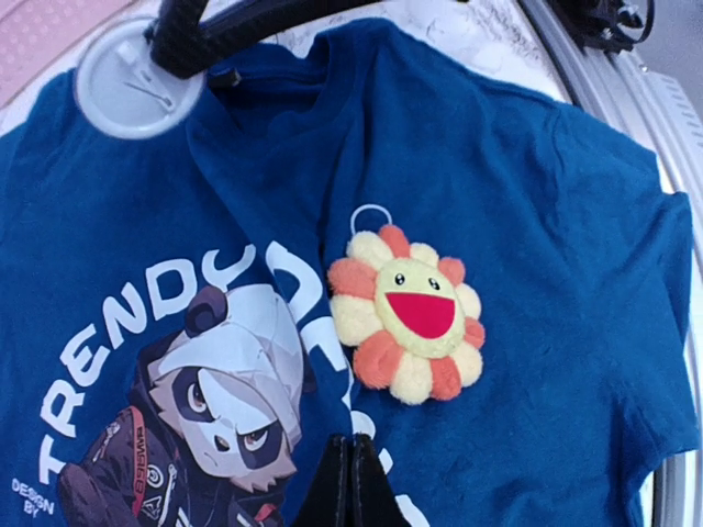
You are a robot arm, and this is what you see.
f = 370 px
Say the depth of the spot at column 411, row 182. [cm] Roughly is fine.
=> 17
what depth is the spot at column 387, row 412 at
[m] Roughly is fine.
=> 0.14
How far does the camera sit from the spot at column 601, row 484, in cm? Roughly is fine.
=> 12
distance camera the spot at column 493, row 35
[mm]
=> 228
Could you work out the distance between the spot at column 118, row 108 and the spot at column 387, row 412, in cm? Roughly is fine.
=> 14
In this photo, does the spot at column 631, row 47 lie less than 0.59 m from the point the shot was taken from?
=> Yes
